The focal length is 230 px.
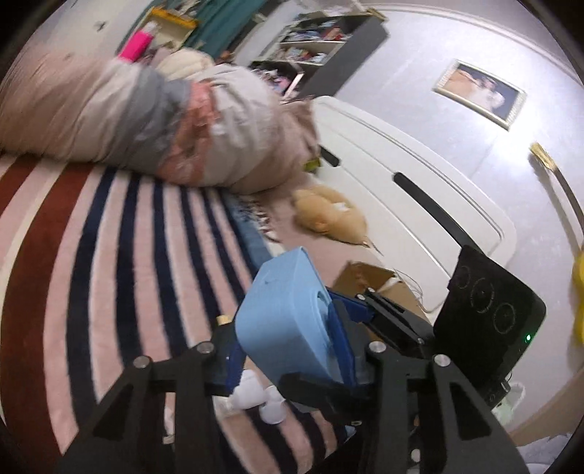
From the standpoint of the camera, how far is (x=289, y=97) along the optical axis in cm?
137.8

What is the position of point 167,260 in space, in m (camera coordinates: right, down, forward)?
(-0.206, 0.023, 0.334)

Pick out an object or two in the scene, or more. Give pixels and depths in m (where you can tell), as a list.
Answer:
- striped blanket [109,255]: 0.255 m
- tan plush toy [332,215]: 0.627 m
- cardboard box [369,280]
- white headboard [401,182]: 0.849 m

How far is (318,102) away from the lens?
1.271 meters

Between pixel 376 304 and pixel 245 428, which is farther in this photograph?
pixel 245 428

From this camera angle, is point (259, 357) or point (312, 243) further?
point (312, 243)

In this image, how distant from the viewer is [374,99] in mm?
1140

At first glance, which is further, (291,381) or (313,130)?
(313,130)

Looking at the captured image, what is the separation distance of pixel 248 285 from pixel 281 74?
2.120 metres

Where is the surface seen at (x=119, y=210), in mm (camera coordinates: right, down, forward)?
(-324, -68, 328)

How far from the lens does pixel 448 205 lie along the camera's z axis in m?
0.707

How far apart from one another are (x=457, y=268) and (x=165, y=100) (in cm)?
57.7

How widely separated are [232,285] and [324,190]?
555 mm

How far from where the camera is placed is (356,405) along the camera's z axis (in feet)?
0.245

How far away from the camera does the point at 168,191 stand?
0.478 metres

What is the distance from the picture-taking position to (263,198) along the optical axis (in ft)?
2.490

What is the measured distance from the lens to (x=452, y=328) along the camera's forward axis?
124 mm

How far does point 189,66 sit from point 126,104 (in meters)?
1.479
